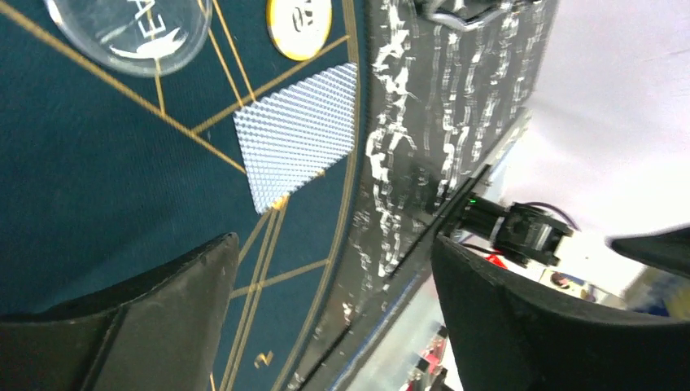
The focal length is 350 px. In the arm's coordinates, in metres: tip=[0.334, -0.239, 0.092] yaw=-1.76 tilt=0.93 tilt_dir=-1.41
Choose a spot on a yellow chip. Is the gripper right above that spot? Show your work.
Yellow chip: pixel (299, 24)
Spot straight below the gripper: (237, 189)
Gap right in the picture ≈ 0.047 m
Gap up in the picture ≈ 0.073 m
Picture right, in the arm's axes = (cos(yaw), sin(yaw)) = (cos(-1.76), sin(-1.76)) = (-0.188, -0.982)
Picture up, in the arm's axes = (-sin(yaw), cos(yaw)) = (0.982, -0.188)
Move = gap right * picture right + gap up * picture up = 0.047 * (-0.188, -0.982) + 0.073 * (0.982, -0.188) = (0.063, -0.060) m
New position = tip + move = (0.334, -0.239) + (0.063, -0.060) = (0.397, -0.299) m
Length of the move = sqrt(0.063^2 + (-0.060)^2) = 0.087 m
Lined up (within 0.02 m)? 0.087 >= 0.02, so no
